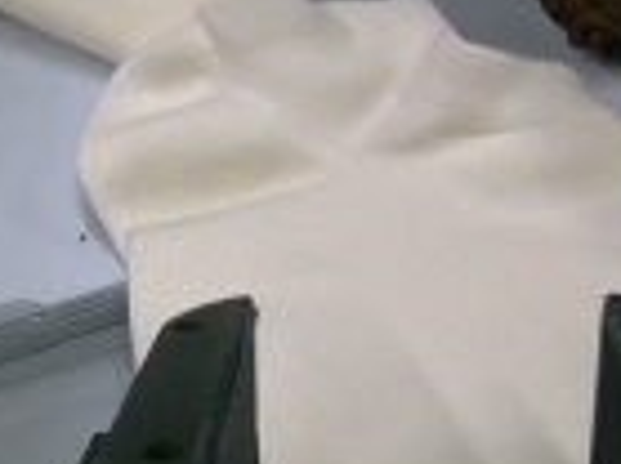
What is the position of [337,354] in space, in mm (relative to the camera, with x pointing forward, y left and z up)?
(120, -3, -15)

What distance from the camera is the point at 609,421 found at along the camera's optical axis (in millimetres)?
87

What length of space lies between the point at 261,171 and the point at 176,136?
0.017 m

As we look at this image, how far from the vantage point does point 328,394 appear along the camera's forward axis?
114mm

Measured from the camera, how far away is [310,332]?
12.4 centimetres

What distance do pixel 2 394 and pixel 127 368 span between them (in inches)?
0.78

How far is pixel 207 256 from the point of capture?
0.143 m

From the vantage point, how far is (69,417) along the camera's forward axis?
0.471 ft

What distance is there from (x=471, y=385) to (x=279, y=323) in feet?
0.091

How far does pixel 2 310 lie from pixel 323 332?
0.202 ft

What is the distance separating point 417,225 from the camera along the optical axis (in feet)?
0.457

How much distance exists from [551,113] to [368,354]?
54mm

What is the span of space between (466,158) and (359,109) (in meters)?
0.022

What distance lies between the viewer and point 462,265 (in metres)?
0.131

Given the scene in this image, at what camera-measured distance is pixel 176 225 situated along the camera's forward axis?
15.2 cm

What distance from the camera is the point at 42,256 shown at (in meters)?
0.166

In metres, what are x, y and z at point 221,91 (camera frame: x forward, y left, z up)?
(0.167, 0.015, 0.023)

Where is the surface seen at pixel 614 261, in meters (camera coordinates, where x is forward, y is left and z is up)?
(0.126, -0.040, -0.004)
